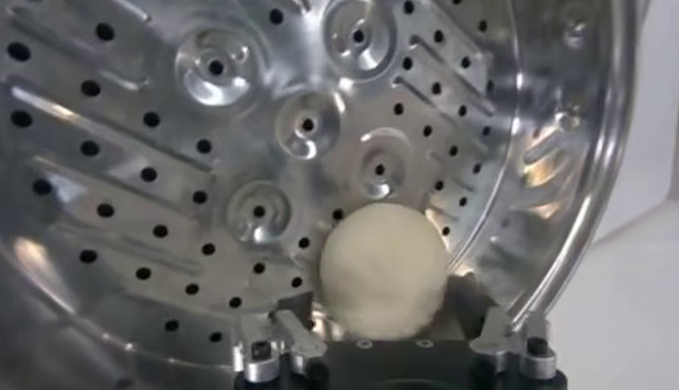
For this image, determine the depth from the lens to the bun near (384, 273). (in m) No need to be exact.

roughly 0.23 m

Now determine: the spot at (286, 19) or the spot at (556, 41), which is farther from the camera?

the spot at (556, 41)

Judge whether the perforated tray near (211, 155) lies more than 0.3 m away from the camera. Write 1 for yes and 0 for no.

0

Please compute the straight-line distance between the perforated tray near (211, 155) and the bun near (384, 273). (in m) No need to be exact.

roughly 0.11 m

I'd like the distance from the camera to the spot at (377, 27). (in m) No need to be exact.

roughly 0.21 m

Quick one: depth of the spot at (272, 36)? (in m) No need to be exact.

roughly 0.20 m

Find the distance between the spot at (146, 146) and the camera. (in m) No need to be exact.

roughly 0.19 m

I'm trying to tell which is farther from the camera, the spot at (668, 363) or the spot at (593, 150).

the spot at (668, 363)

